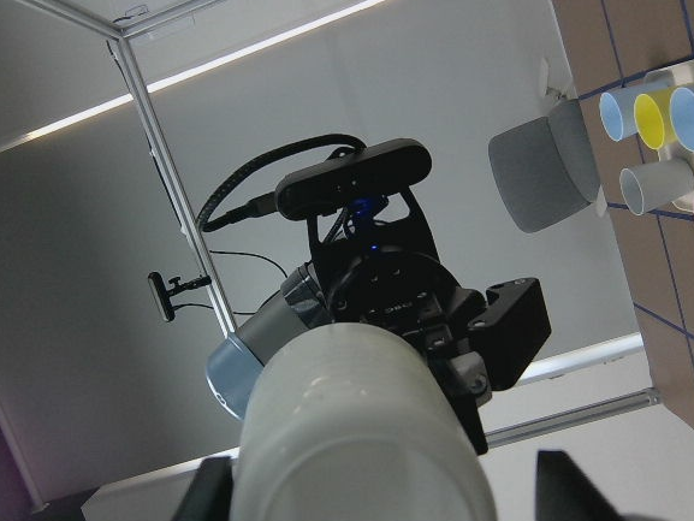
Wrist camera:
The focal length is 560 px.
| camera distance difference the surface at (223, 105) vs the surface at (315, 486) | 238 cm |
| depth diff the surface at (360, 30) - the surface at (423, 516) | 227 cm |
| the surface at (93, 503) distance to camera | 272 cm |
